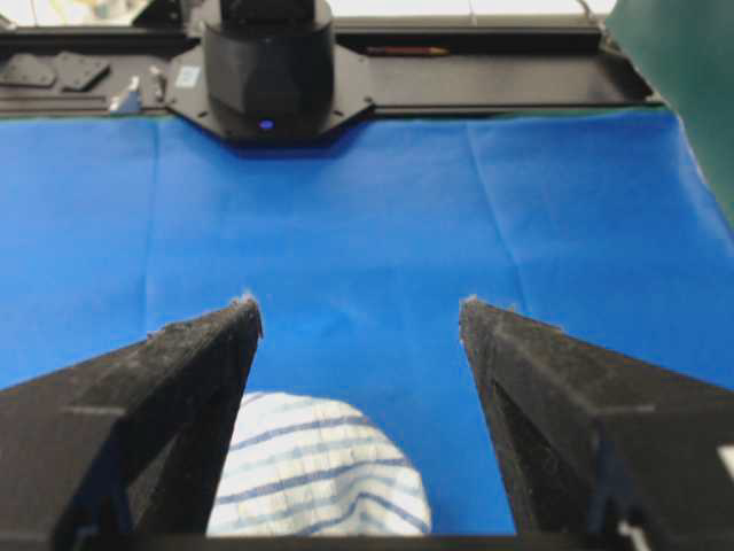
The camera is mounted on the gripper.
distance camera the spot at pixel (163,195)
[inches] Around 24.9 in
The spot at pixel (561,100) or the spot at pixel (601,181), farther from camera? The spot at pixel (561,100)
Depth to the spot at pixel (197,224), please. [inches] Around 23.9 in
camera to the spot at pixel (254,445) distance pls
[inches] Around 14.9 in
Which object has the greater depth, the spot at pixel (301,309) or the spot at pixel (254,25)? The spot at pixel (254,25)
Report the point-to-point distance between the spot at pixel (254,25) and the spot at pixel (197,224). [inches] Around 7.6 in
